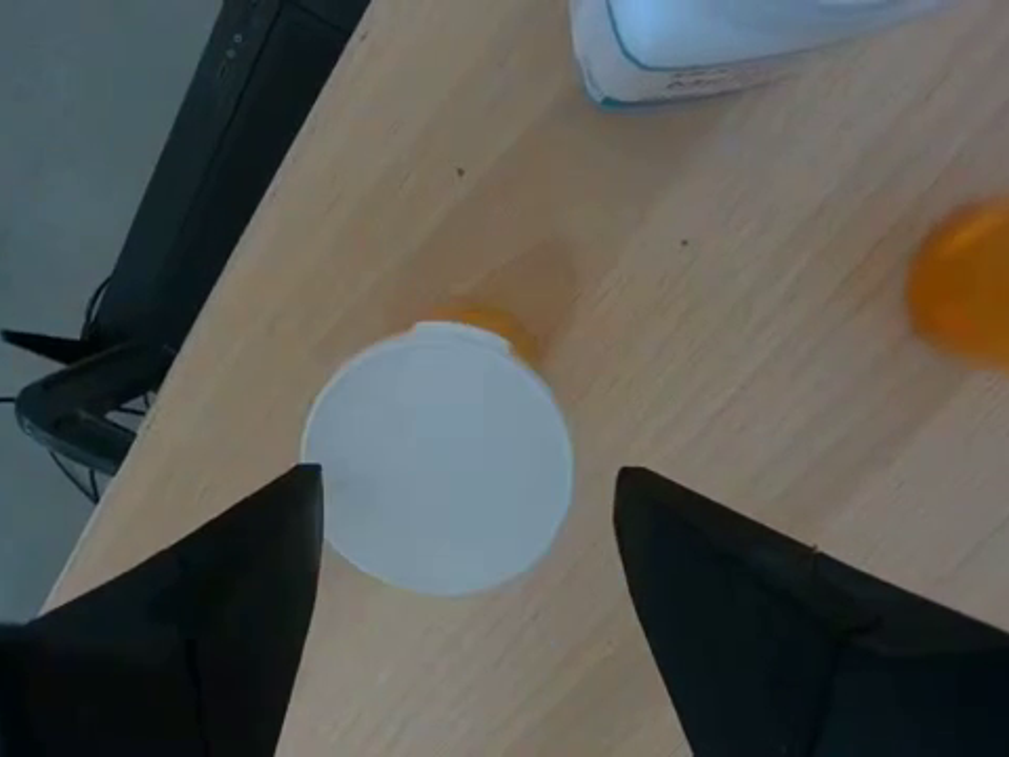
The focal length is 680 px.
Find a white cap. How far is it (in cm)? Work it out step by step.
Pixel: (442, 484)
Edges: (385, 338), (492, 588)
Size in the image = sqrt((492 - 385)^2 + (588 - 338)^2) = 272 px
Real size ≈ 4.4 cm
Distance from the camera = focal length * real size / size in the image = 680 * 4.4 / 272 = 11.0 cm
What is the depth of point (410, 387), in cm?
10.3
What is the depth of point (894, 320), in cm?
15.5
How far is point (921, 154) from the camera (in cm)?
14.5
